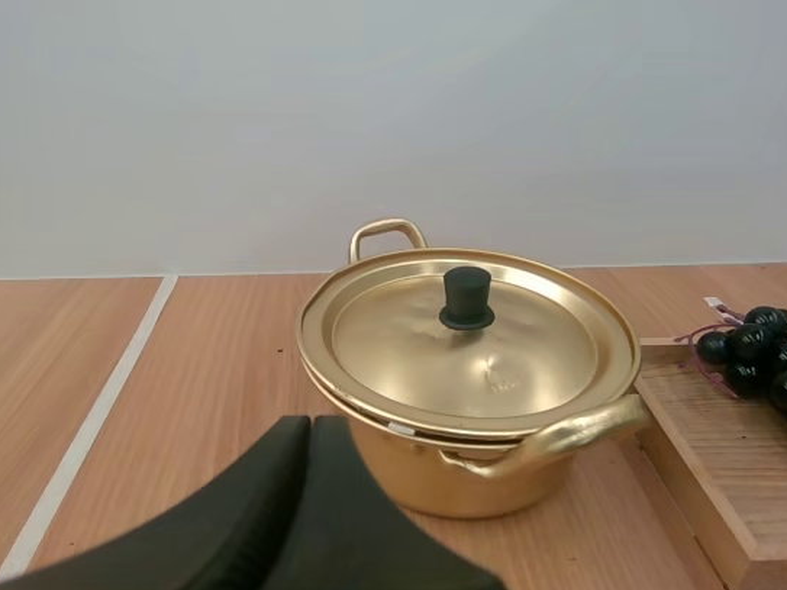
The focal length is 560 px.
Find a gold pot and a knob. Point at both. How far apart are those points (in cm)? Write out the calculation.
Gold pot: at (458, 483), depth ~ 25.0 cm
Knob: at (465, 297), depth ~ 27.6 cm
Difference in the image plane ~ 8.3 cm
Depth difference = 27.6 - 25.0 = 2.6 cm
Straight-line distance = sqrt(difference in the image plane**2 + depth difference**2) = sqrt(8.3**2 + 2.6**2) = 8.7 cm
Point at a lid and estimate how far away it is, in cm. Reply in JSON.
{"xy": [393, 342], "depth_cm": 27.8}
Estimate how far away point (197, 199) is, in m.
0.46
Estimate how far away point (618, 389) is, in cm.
24.4
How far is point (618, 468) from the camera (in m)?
0.30
